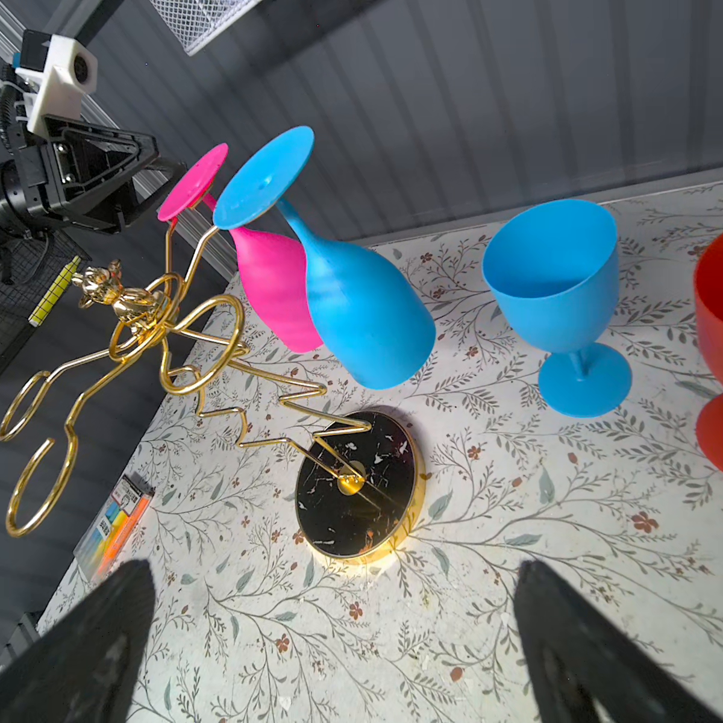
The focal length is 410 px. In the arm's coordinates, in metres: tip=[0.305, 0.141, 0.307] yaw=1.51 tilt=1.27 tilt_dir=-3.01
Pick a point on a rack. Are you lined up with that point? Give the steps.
Rack: pixel (356, 482)
Going straight down, the gripper lands at: (555, 690)
Error right in the picture ≈ -0.138 m
Error up in the picture ≈ 0.172 m
Picture right, in the arm's axes = (cos(yaw), sin(yaw)) = (cos(1.51), sin(1.51)) = (0.061, 0.998)
Picture up, in the arm's axes = (-sin(yaw), cos(yaw)) = (-0.998, 0.061)
Move = error right × picture right + error up × picture up = -0.138 × (0.061, 0.998) + 0.172 × (-0.998, 0.061) = (-0.180, -0.127) m
New position = tip + move = (0.305, 0.141) + (-0.180, -0.127) = (0.125, 0.014) m
Distance to move = √((-0.180)² + (-0.127)²) = 0.220 m
Lined up (within 0.02 m)? 0.220 ≥ 0.02, so no
